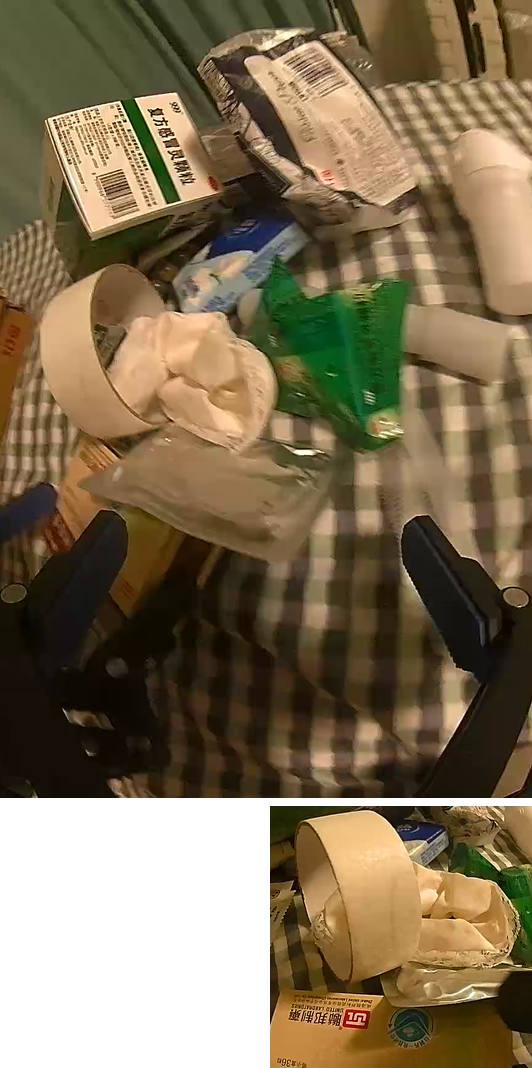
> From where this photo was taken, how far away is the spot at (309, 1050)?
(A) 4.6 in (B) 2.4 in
(A)
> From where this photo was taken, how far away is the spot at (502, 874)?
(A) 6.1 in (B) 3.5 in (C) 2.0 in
(A)
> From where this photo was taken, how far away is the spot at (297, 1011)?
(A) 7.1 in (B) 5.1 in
(B)
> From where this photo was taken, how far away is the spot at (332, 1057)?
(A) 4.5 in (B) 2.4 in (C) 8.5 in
(A)
